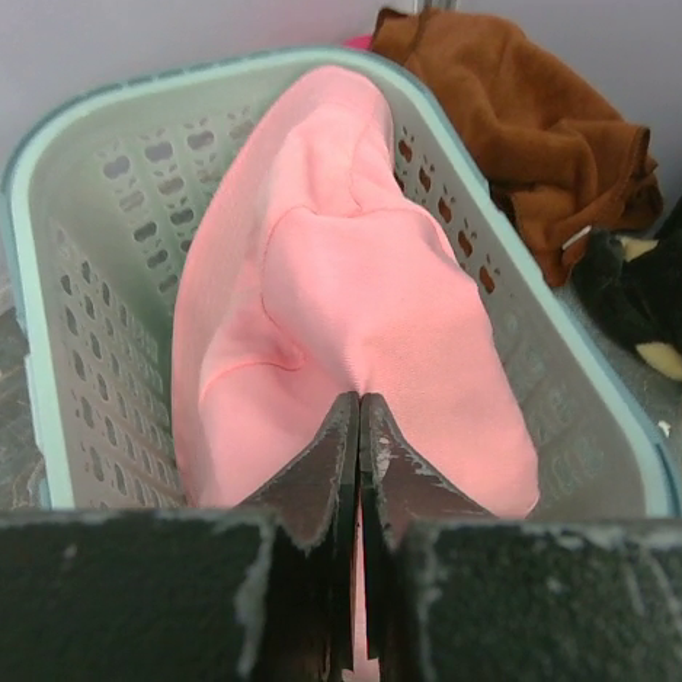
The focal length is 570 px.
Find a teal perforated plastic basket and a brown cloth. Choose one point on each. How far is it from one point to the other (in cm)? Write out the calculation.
Teal perforated plastic basket: pixel (109, 183), depth: about 28.5 cm
Brown cloth: pixel (566, 165), depth: about 42.8 cm
Gap across the image: about 28.5 cm
Depth gap = 42.8 - 28.5 = 14.3 cm
Straight-line distance = sqrt(gap across the image^2 + depth gap^2) = sqrt(28.5^2 + 14.3^2) = 31.9 cm
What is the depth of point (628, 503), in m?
0.191
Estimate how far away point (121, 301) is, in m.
0.318
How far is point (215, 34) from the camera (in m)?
0.402
